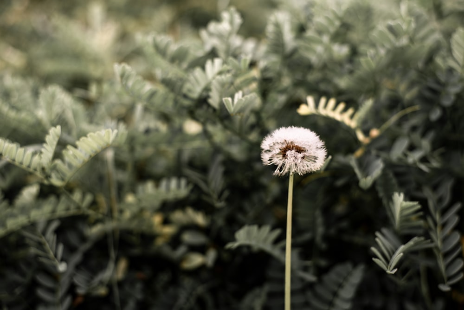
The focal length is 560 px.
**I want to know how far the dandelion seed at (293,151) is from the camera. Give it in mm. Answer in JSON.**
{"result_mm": 317}

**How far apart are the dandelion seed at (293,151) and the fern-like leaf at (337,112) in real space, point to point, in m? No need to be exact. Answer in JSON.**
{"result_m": 0.07}

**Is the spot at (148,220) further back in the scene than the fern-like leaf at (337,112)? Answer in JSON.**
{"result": true}

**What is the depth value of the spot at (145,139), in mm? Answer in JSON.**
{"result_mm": 421}

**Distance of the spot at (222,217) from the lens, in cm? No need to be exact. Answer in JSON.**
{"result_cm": 43}

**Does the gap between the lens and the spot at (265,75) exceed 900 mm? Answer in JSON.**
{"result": false}

